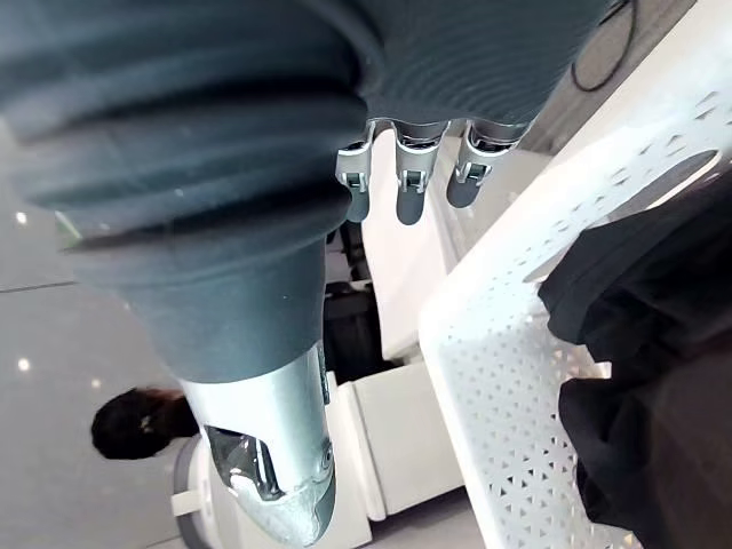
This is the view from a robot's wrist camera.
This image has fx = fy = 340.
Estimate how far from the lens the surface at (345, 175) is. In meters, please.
It's about 0.146 m away.
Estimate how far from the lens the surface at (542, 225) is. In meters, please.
It's about 0.185 m away.
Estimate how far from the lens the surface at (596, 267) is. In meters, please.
It's about 0.172 m away.
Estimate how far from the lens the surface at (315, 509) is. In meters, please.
It's about 0.100 m away.
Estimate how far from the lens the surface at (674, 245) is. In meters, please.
It's about 0.143 m away.
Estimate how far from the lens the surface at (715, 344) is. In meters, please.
It's about 0.123 m away.
